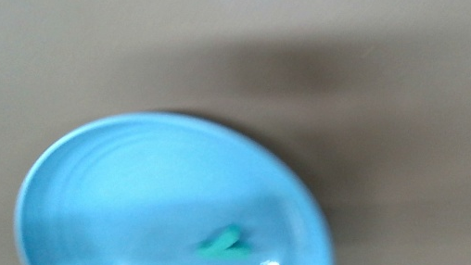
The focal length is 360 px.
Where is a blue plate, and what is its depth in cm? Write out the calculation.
Pixel: (120, 201)
Edge pixels: (17, 241), (314, 201)
Span in the image = sqrt((314 - 17)^2 + (241 - 201)^2) = 300 px
Actual span: about 18.2 cm
Distance = focal length * actual span / span in the image = 360 * 18.2 / 300 = 21.8 cm
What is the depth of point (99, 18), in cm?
18.9
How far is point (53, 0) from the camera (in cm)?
18.7
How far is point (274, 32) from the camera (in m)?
0.184
